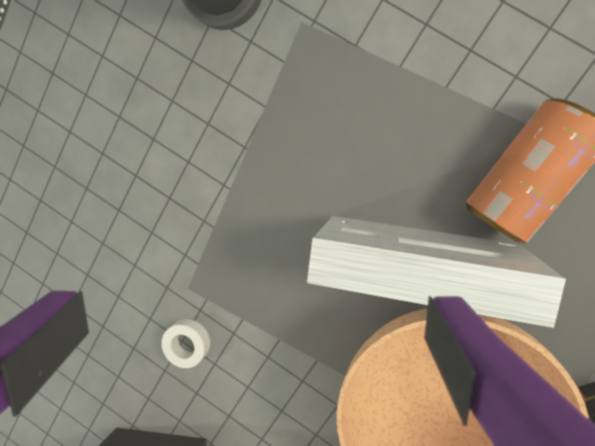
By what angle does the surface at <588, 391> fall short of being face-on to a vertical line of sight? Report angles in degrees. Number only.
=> 90
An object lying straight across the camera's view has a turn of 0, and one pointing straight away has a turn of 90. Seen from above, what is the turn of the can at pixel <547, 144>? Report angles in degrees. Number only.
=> 57
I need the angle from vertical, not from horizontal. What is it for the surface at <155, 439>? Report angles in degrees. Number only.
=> 0
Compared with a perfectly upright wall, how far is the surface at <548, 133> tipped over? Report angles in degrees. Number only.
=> 53
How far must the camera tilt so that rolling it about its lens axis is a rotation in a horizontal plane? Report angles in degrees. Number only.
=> 16
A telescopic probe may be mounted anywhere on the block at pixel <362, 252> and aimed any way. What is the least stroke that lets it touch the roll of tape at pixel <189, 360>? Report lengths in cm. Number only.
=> 18.8
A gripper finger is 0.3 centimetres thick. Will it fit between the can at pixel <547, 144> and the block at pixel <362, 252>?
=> Yep
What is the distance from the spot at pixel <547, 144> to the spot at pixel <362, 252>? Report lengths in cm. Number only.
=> 18.4
